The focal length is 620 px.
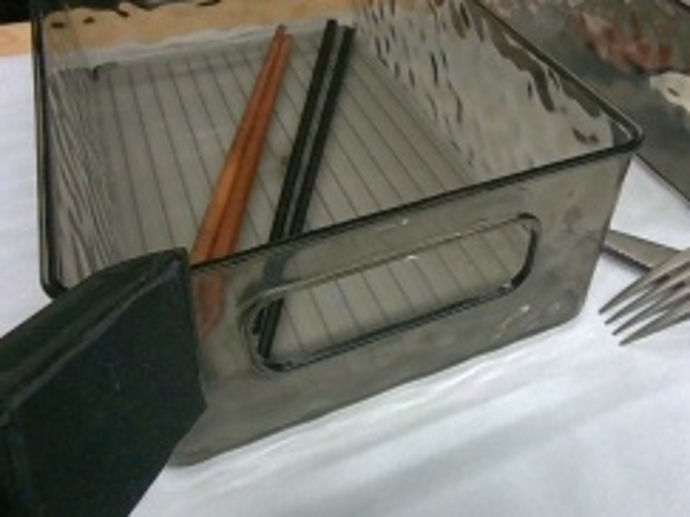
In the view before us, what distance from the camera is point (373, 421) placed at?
19.5cm

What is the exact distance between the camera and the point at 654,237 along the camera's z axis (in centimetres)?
24.2

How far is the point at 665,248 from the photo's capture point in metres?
0.230

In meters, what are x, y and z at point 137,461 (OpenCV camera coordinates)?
(-0.024, 0.024, 0.078)

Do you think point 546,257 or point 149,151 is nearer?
point 546,257

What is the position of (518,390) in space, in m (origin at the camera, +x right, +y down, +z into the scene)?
(0.057, 0.043, 0.197)

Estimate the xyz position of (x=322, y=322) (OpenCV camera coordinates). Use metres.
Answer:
(-0.007, 0.023, 0.224)

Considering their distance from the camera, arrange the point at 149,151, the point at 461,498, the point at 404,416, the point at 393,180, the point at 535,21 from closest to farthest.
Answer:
the point at 461,498 → the point at 404,416 → the point at 393,180 → the point at 149,151 → the point at 535,21

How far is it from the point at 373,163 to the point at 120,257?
0.368 feet

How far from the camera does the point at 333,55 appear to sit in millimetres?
353

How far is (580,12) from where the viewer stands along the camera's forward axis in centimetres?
28.6

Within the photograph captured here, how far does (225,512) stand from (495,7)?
1.028 feet

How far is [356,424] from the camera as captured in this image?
19.4 centimetres

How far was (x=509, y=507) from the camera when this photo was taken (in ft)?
0.561

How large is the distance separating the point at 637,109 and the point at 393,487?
0.202 metres

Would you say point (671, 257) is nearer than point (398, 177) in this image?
Yes

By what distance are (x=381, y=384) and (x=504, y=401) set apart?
0.040m

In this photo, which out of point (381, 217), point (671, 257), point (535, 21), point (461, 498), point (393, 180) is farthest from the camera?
point (535, 21)

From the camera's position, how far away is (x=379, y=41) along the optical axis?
1.125ft

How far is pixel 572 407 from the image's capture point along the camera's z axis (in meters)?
0.191

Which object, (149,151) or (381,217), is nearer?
(381,217)

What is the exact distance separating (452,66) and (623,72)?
81mm

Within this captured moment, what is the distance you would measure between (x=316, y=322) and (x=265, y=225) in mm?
56
